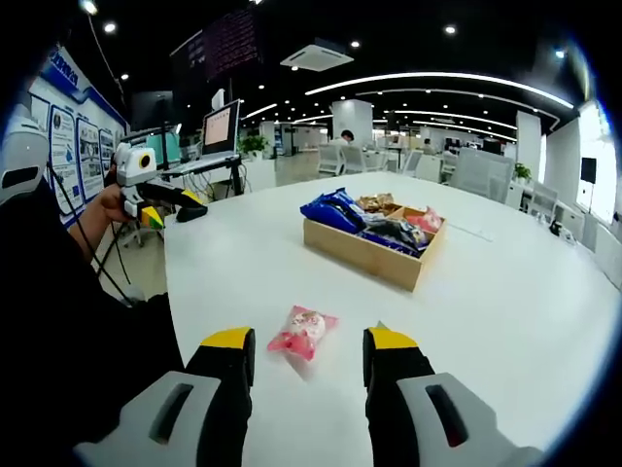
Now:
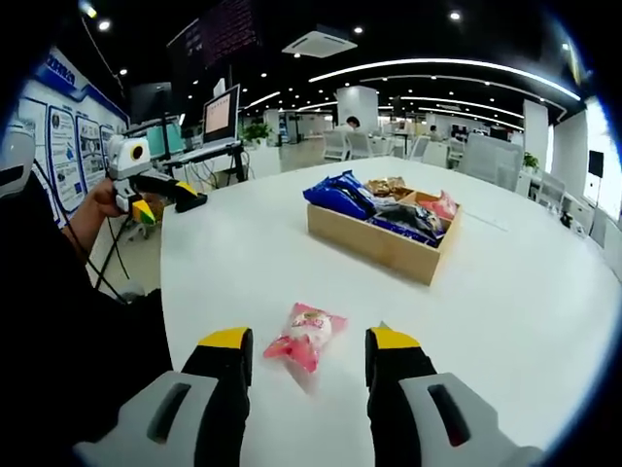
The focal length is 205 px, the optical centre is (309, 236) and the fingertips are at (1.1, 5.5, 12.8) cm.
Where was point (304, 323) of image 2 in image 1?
[302, 321]
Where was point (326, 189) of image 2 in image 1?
[320, 205]
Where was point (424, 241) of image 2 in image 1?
[408, 253]
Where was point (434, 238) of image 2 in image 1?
[417, 250]
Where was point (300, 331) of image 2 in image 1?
[299, 327]
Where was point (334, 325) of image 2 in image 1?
[327, 323]
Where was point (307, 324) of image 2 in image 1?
[304, 322]
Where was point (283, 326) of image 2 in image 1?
[282, 325]
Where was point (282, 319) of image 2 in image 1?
[282, 319]
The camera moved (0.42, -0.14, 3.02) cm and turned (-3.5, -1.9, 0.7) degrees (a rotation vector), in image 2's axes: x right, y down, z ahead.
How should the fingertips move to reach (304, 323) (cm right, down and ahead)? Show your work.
In image 1: (302, 321)
Lens distortion: small
Corrected for the turn = (302, 321) rotated by (3.5, 1.9, -0.7) degrees = (310, 307)
Disparity in y = 307 - 323 = -16 px
Pixels from centre = 307 - 236 = 71 px
Depth = (focal length * move down - pixels from centre * move ahead) / disparity = (205 * (-0.14) - 71 * 3.02) / (-16) = (-28.7 - 214.42) / (-16) = -243.12 / (-16) = 15.2 cm
Right of the camera ~ -0.4 cm
Down from the camera ~ 6.9 cm
From the fingertips = (right, down, depth) - fingertips = (-0.4, 6.9, 15.2) - (1.1, 5.5, 12.8) = (-1.5, 1.4, 2.4) cm
Would the fingertips close on that exact spot? no
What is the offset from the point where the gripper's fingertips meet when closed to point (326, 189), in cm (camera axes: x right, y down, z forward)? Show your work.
In image 1: (320, 205)
Lens distortion: small
Corrected for the turn = (320, 205) rotated by (3.5, 1.9, -0.7) degrees = (327, 192)
Disparity in y = 192 - 189 = 3 px, too small to triangulate
Estimated depth ~ 30.1 cm
Right of the camera ~ 2.5 cm
Down from the camera ~ -7.1 cm
From the fingertips = (right, down, depth) - fingertips = (2.5, -7.1, 30.1) - (1.1, 5.5, 12.8) = (1.4, -12.6, 17.3) cm
Would the fingertips close on that exact spot? no
